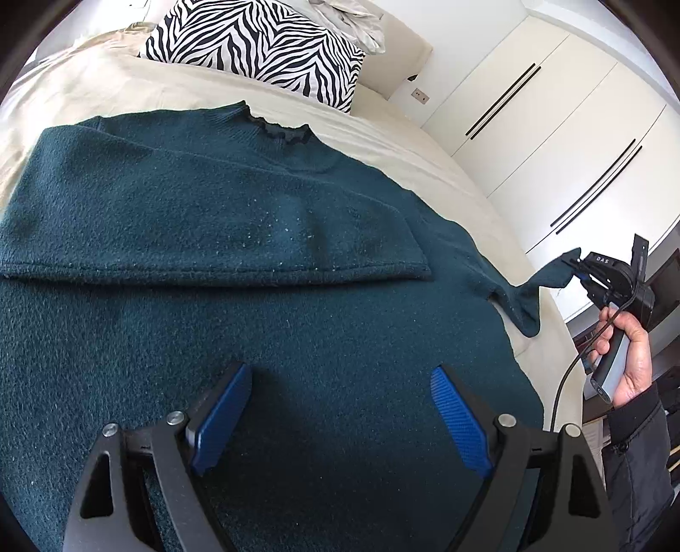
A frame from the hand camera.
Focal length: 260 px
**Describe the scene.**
A dark teal garment is spread on a bed with cream bedding, with part of it folded over. A zebra-print pillow lies at the back, and white wardrobes with long black handles stand to the right. On the right, a hand holds a black handheld gripper that is pinching the end of a sleeve.

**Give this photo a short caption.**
Folding a teal sweater on a bed

**Of the two, the sweater at pixel 255,323 and the spot at pixel 496,153, which is closest to the camera?**
Going with the sweater at pixel 255,323.

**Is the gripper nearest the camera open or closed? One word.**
Open

